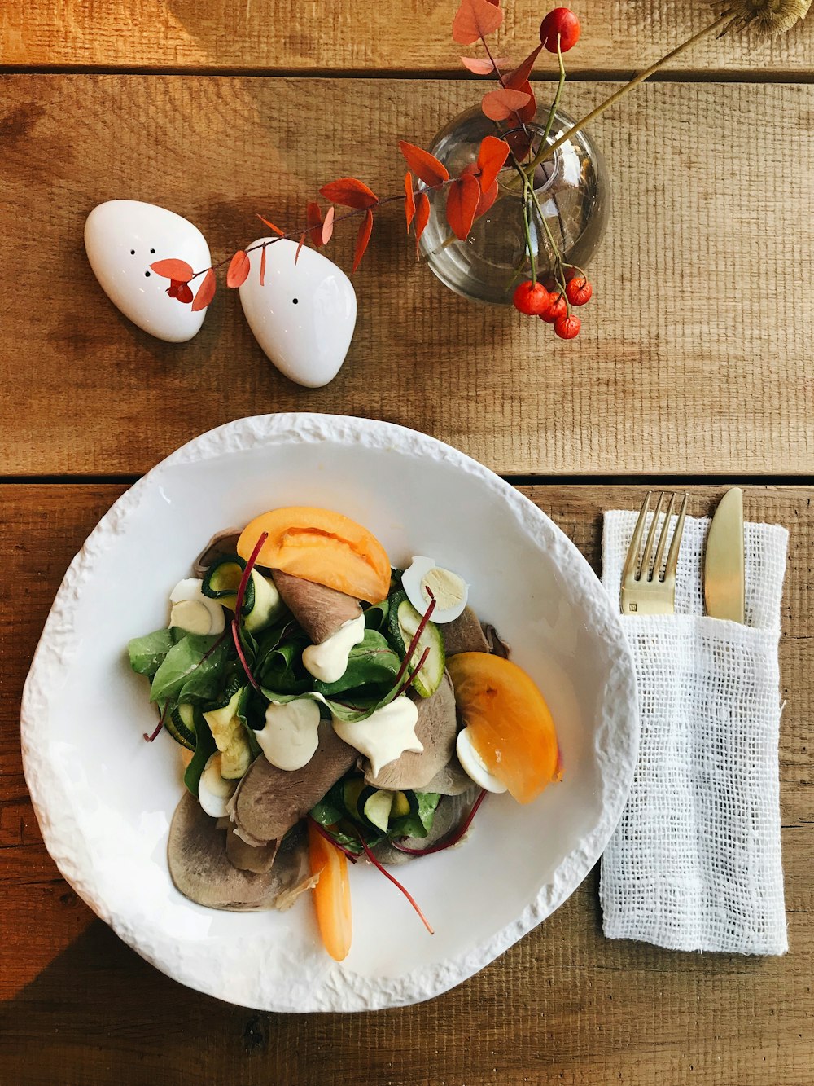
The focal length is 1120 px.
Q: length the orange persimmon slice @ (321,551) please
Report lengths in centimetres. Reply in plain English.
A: 6.8 cm.
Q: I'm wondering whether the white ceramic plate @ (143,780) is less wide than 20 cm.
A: Nope
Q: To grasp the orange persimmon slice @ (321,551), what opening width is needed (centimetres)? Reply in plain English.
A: 3.3 cm
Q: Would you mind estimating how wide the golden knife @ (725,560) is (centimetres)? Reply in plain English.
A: 1.9 cm wide.
